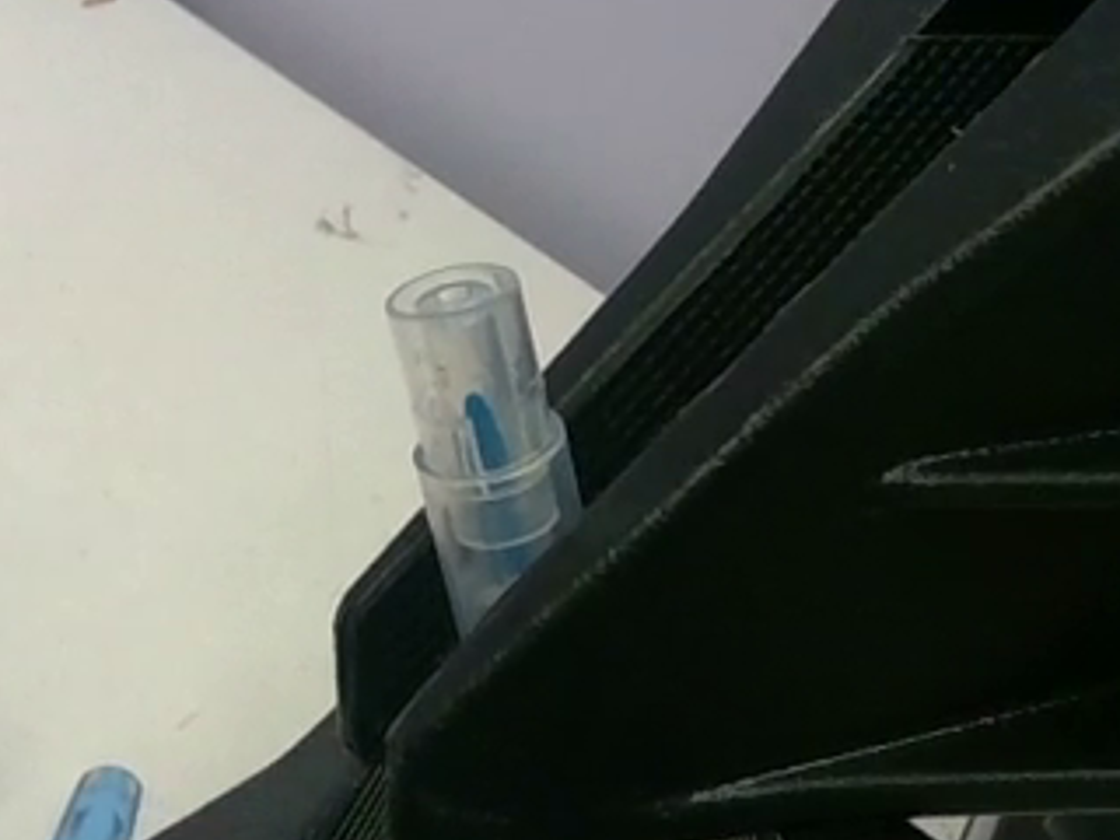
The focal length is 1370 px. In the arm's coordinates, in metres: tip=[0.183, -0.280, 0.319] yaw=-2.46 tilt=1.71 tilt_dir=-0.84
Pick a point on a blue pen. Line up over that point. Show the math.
Blue pen: at (96, 796)
Spot straight below the gripper: (551, 742)
Error right in the picture ≈ -0.064 m
Error up in the picture ≈ 0.189 m (measured in the arm's xy plane; from this camera angle, the point appears below the landing spot)
Picture right, in the arm's axes = (cos(yaw), sin(yaw)) = (cos(-2.46), sin(-2.46)) = (-0.777, -0.630)
Picture up, in the arm's axes = (-sin(yaw), cos(yaw)) = (0.630, -0.777)
Move = error right × picture right + error up × picture up = -0.064 × (-0.777, -0.630) + 0.189 × (0.630, -0.777) = (0.169, -0.107) m
New position = tip + move = (0.183, -0.280) + (0.169, -0.107) = (0.352, -0.387) m
Distance to move = √(0.169² + (-0.107)²) = 0.200 m
Lined up already (within 0.02 m)? 0.200 ≥ 0.02, so no
